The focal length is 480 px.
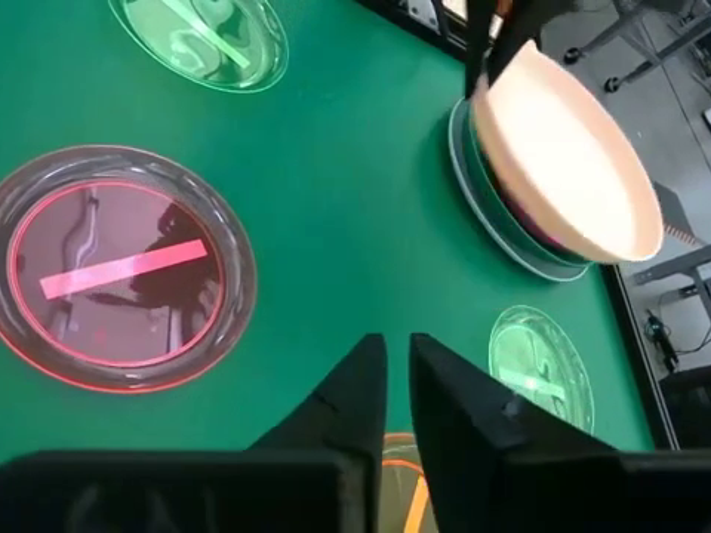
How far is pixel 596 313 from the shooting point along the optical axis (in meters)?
0.605

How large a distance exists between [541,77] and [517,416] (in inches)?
15.15

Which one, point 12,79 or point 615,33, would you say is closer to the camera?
point 12,79

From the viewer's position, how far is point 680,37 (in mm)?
3663

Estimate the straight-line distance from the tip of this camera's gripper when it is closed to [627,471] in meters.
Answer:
0.074

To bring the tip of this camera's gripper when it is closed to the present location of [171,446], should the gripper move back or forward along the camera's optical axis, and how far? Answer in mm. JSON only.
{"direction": "forward", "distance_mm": 163}

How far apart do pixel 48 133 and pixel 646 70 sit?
461.5cm

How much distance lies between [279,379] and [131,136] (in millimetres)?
196

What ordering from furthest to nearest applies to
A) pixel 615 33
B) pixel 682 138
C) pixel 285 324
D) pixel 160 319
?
1. pixel 682 138
2. pixel 615 33
3. pixel 285 324
4. pixel 160 319

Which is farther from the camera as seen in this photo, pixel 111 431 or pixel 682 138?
pixel 682 138

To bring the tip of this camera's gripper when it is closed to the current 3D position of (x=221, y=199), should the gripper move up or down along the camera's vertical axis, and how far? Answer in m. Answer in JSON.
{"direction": "up", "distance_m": 0.067}

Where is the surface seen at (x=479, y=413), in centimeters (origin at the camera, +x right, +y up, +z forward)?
(1.8, -2.1, 6.8)

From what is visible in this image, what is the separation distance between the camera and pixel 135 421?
0.869 ft

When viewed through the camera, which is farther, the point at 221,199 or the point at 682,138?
the point at 682,138

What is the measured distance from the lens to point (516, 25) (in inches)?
11.15

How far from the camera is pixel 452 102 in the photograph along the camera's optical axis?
599 mm

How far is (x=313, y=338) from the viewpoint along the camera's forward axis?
0.354 m

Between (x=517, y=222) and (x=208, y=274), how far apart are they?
0.341 m

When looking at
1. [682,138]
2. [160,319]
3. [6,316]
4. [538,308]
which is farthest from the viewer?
[682,138]

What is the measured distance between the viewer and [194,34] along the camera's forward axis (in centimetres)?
39.8

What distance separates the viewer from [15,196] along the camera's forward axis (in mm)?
266

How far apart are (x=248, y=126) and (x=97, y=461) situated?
1.280 feet

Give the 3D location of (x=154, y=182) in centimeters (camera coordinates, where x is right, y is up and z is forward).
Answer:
(-13.4, 5.6, 31.9)

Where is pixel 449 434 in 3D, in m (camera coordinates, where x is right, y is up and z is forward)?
(0.015, -0.027, 0.077)

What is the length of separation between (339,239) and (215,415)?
177 millimetres

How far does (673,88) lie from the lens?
14.702 ft

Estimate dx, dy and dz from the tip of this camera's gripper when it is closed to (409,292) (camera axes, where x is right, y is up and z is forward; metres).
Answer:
(0.038, -0.005, 0.320)
